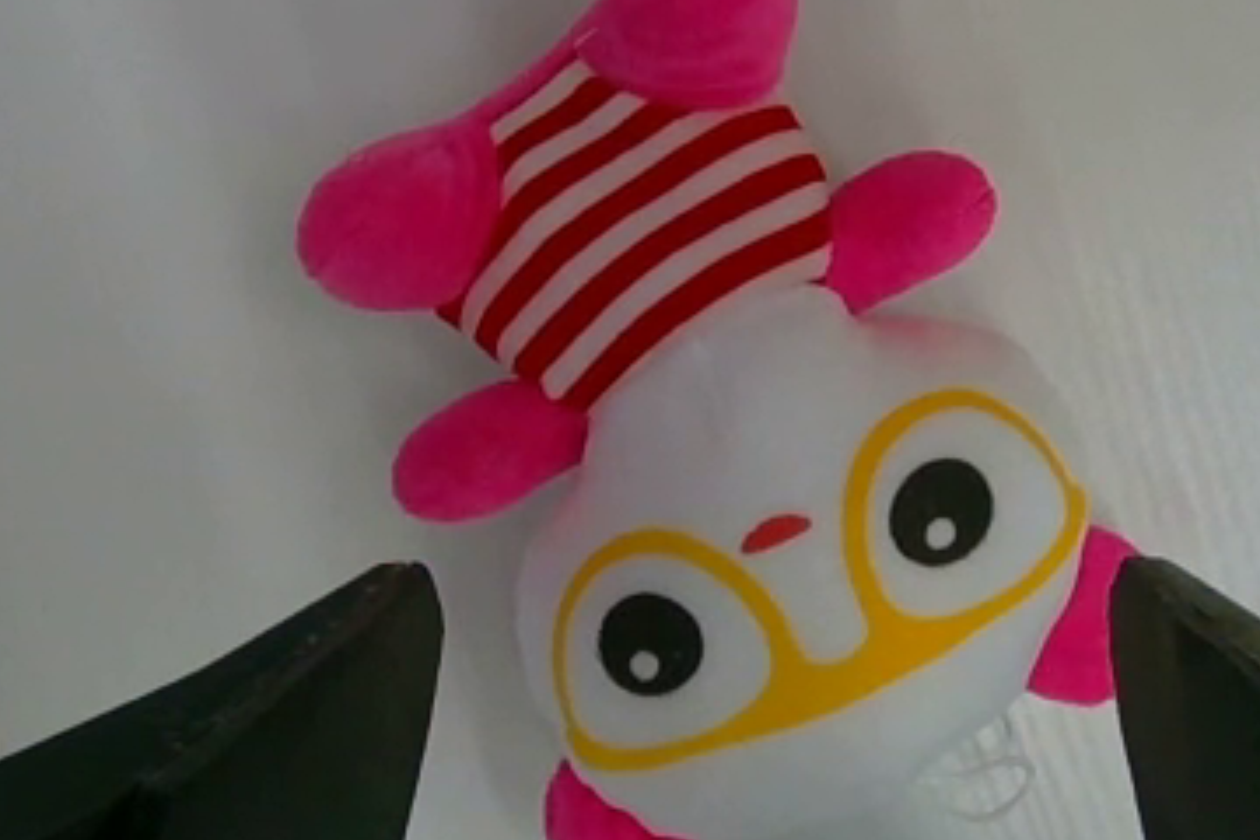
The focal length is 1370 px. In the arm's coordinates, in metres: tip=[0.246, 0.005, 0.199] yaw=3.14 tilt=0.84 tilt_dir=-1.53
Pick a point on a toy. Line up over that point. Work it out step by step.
Toy: pixel (817, 551)
Going straight down, the gripper lands at: (802, 509)
Error right in the image ≈ 0.002 m
Error up in the image ≈ -0.008 m
Image right, in the arm's axes = (cos(yaw), sin(yaw)) = (cos(3.14), sin(3.14)) = (-1.000, 0.002)
Image up, in the arm's axes = (-sin(yaw), cos(yaw)) = (-0.002, -1.000)
Move = error right × image right + error up × image up = 0.002 × (-1.000, 0.002) + (-0.008) × (-0.002, -1.000) = (-0.002, 0.008) m
New position = tip + move = (0.246, 0.005) + (-0.002, 0.008) = (0.244, 0.013) m
Distance to move = √((-0.002)² + 0.008²) = 0.008 m
Lined up before moving (within 0.02 m)? 0.008 < 0.02, so yes
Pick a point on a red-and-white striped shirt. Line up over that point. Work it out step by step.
Red-and-white striped shirt: pixel (652, 211)
Going straight down, the gripper lands at: (802, 509)
Error right in the image ≈ -0.029 m
Error up in the image ≈ 0.056 m
Image right, in the arm's axes = (cos(yaw), sin(yaw)) = (cos(3.14), sin(3.14)) = (-1.000, 0.002)
Image up, in the arm's axes = (-sin(yaw), cos(yaw)) = (-0.002, -1.000)
Move = error right × image right + error up × image up = -0.029 × (-1.000, 0.002) + 0.056 × (-0.002, -1.000) = (0.029, -0.056) m
New position = tip + move = (0.246, 0.005) + (0.029, -0.056) = (0.275, -0.051) m
Distance to move = √(0.029² + (-0.056)²) = 0.063 m
Lined up before moving (within 0.02 m)? 0.063 ≥ 0.02, so no
